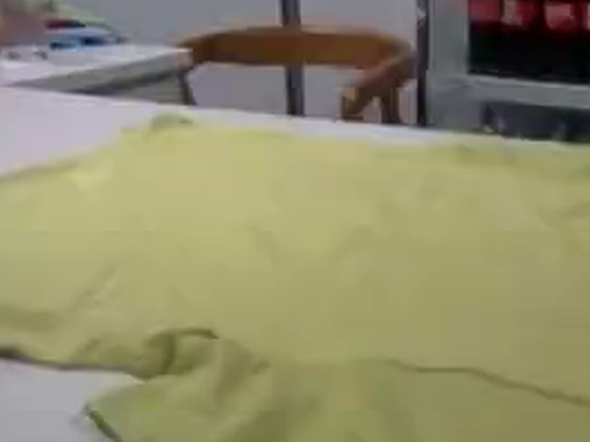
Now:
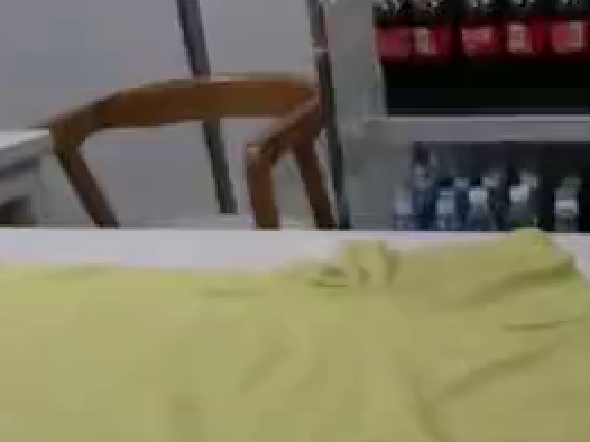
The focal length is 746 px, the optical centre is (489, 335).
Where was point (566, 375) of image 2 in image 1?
out of view
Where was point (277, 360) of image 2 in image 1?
[439, 194]
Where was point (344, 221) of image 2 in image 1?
hidden
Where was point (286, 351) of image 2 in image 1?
[444, 190]
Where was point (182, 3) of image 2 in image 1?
out of view
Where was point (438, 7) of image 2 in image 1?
out of view
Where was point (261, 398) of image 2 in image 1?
[435, 210]
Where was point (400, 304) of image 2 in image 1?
[520, 175]
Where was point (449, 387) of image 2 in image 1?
[564, 217]
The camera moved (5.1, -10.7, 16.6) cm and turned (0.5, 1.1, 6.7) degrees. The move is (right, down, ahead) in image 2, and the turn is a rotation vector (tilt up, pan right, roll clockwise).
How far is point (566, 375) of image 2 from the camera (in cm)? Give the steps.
Match in image 1: out of view, so can't triangulate
Estimated depth ~ 35.2 cm
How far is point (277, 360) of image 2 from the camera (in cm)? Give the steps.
Match in image 1: (439, 194)
Lens distortion: small
Without the rotation = (439, 194) rotated by (-0.5, -1.1, -6.7) degrees = (409, 208)
Shift in y = 208 - 360 = -152 px
Pixels from centre = 208 - 335 = -127 px
Depth = (focal length * move down - pixels from centre * move ahead) / shift = (746 * (-10.7) - (-127) * 16.6) / (-152) = (-7982.2 - (-2108.2)) / (-152) = -5874 / (-152) = 38.6 cm
